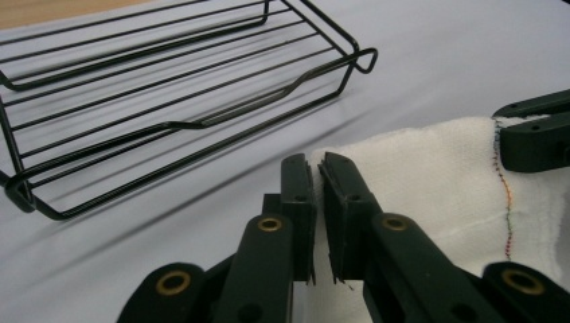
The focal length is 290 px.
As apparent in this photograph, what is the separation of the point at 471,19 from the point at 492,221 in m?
0.310

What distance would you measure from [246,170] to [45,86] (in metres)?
0.144

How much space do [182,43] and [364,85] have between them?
15.0 cm

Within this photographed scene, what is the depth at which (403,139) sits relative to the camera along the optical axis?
0.097 meters

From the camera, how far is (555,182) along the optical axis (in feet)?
0.385

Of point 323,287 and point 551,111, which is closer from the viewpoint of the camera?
point 323,287

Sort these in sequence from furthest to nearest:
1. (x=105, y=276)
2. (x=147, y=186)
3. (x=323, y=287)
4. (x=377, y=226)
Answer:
(x=147, y=186) > (x=105, y=276) > (x=323, y=287) > (x=377, y=226)

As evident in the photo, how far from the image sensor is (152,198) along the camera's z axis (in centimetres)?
15.6

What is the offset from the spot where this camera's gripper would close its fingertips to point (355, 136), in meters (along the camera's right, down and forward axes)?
(0.039, -0.024, 0.089)

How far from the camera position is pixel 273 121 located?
0.197 metres

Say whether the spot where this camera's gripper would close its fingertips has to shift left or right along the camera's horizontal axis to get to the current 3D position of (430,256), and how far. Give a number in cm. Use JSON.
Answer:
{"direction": "right", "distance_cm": 1.7}

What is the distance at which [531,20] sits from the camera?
34.8 cm

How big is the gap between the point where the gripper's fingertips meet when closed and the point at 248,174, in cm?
6.9

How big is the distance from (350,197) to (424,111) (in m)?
0.184

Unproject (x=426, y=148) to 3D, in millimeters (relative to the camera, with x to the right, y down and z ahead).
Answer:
(48, -4, 97)

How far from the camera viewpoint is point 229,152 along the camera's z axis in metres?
0.180

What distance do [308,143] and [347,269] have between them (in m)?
0.123

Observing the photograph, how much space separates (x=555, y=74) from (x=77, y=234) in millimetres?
415

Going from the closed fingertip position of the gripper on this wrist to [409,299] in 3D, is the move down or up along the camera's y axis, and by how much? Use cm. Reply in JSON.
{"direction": "down", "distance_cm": 1.7}

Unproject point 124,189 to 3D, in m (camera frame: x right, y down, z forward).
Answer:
(-0.086, 0.015, 0.155)

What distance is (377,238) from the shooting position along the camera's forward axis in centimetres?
6.5

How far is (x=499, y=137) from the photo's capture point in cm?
11.0

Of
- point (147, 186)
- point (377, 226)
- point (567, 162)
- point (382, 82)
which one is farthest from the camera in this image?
point (382, 82)

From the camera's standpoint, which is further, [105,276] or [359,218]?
[105,276]

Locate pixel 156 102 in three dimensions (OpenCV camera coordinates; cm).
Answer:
(-8.5, -3.9, 19.3)

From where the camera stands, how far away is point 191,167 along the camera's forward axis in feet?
0.559

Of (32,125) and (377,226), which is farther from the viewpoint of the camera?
(32,125)
